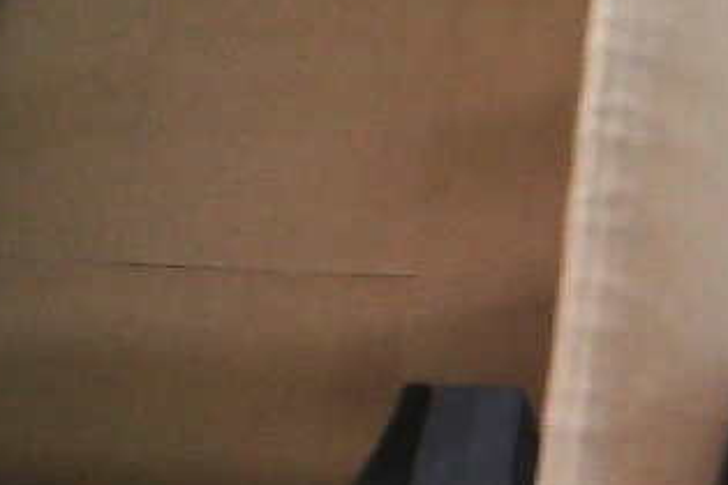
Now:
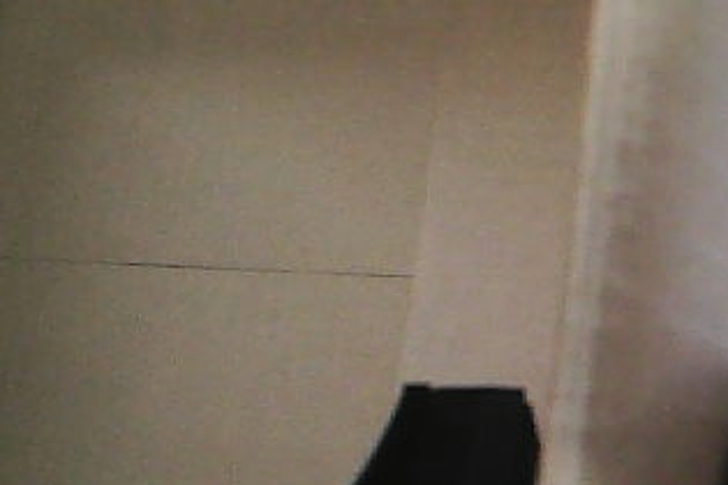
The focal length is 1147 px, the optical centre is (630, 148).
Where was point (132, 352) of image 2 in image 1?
[137, 349]
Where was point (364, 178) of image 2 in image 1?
[367, 176]
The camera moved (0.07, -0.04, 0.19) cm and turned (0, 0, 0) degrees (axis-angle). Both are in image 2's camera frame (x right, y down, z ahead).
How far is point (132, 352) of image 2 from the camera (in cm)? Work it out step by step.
Same point in image 1: (137, 349)
Lens distortion: small
With the camera's turn undone = (137, 349) rotated by (0, 0, 0) degrees = (137, 349)
Parallax in x = 137 - 132 = 5 px, too small to triangulate
Depth by eye ≈ 37.2 cm
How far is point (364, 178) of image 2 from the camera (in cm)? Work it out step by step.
Same point in image 1: (367, 176)
Lens distortion: small
With the camera's turn undone = (367, 176) rotated by (0, 0, 0) degrees = (367, 176)
Parallax in x = 367 - 364 = 3 px, too small to triangulate
Depth by eye ≈ 36.2 cm
